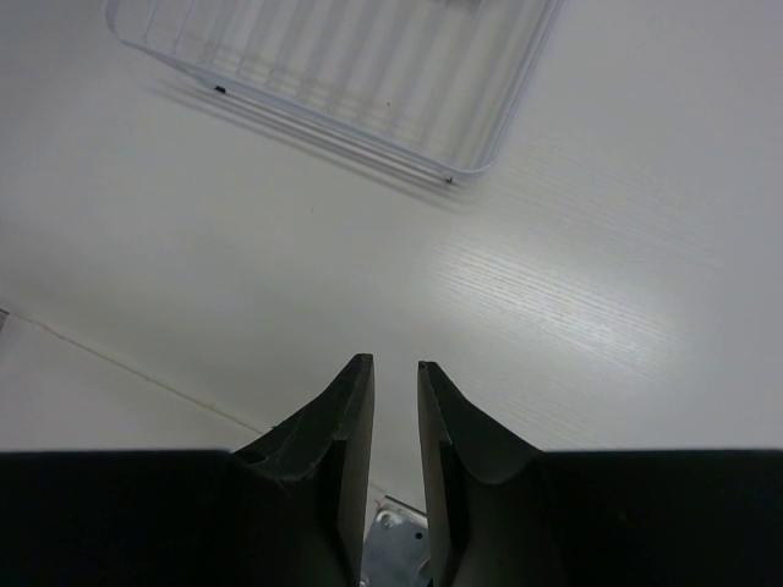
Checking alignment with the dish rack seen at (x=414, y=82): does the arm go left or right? Right
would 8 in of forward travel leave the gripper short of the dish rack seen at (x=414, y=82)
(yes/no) Yes
